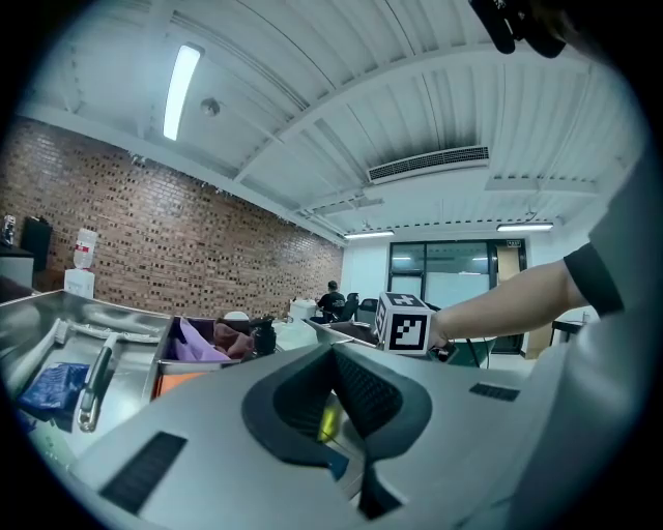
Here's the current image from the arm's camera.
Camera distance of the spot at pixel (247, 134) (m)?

Roughly 1.82 metres.

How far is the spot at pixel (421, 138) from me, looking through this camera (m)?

Roughly 1.68 metres.

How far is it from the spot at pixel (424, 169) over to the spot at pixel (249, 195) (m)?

Roughly 3.35 metres.

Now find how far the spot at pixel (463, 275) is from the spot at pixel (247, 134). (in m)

Roughly 6.01 metres.

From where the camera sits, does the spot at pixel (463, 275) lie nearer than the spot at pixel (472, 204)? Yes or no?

No.

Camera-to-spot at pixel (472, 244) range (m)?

Roughly 3.68 metres.

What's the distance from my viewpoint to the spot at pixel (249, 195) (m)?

Roughly 2.97 metres.

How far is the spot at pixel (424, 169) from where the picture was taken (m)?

Roughly 1.80 metres.

